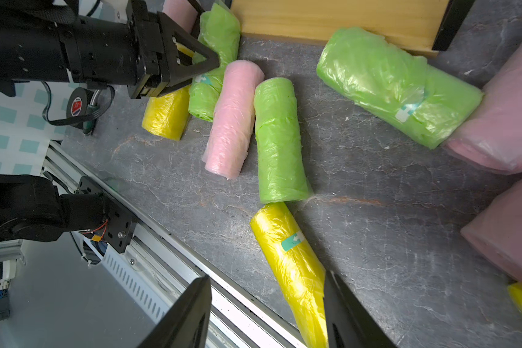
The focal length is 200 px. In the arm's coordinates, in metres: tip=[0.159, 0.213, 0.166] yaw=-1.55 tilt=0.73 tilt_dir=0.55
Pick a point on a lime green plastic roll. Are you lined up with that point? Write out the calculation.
Lime green plastic roll: pixel (219, 36)
Where the gripper would land if it went straight down: (321, 243)
Gap right in the image: about -0.121 m
Gap up in the image: about 0.257 m
Image right, in the arm's axes = (cos(yaw), sin(yaw)) = (cos(-1.55), sin(-1.55)) = (0.021, -1.000)
Image up, in the arm's axes = (-sin(yaw), cos(yaw)) = (1.000, 0.021)
Move = gap right * image right + gap up * image up = -0.121 * (0.021, -1.000) + 0.257 * (1.000, 0.021) = (0.254, 0.126) m
New position = tip + move = (0.159, 0.213) + (0.254, 0.126) = (0.413, 0.339) m
Length of the move = sqrt(0.254^2 + 0.126^2) = 0.284 m
Lined up (within 0.02 m)? 0.284 >= 0.02, so no
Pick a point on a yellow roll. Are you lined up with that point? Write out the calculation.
Yellow roll: pixel (296, 265)
Where the gripper would land if it went straight down: (321, 243)
Gap right in the image: about -0.018 m
Gap up in the image: about -0.016 m
Image right, in the arm's axes = (cos(yaw), sin(yaw)) = (cos(-1.55), sin(-1.55)) = (0.021, -1.000)
Image up, in the arm's axes = (-sin(yaw), cos(yaw)) = (1.000, 0.021)
Move = gap right * image right + gap up * image up = -0.018 * (0.021, -1.000) + (-0.016) * (1.000, 0.021) = (-0.016, 0.018) m
New position = tip + move = (0.159, 0.213) + (-0.016, 0.018) = (0.143, 0.231) m
Length of the move = sqrt((-0.016)^2 + 0.018^2) = 0.024 m
Lined up (within 0.02 m)? 0.024 >= 0.02, so no
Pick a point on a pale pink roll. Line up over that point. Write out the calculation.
Pale pink roll: pixel (233, 123)
Where the gripper would land if it went straight down: (321, 243)
Gap right in the image: about -0.099 m
Gap up in the image: about 0.138 m
Image right, in the arm's axes = (cos(yaw), sin(yaw)) = (cos(-1.55), sin(-1.55)) = (0.021, -1.000)
Image up, in the arm's axes = (-sin(yaw), cos(yaw)) = (1.000, 0.021)
Move = gap right * image right + gap up * image up = -0.099 * (0.021, -1.000) + 0.138 * (1.000, 0.021) = (0.136, 0.102) m
New position = tip + move = (0.159, 0.213) + (0.136, 0.102) = (0.295, 0.315) m
Length of the move = sqrt(0.136^2 + 0.102^2) = 0.170 m
Already lined up (within 0.02 m)? 0.170 >= 0.02, so no
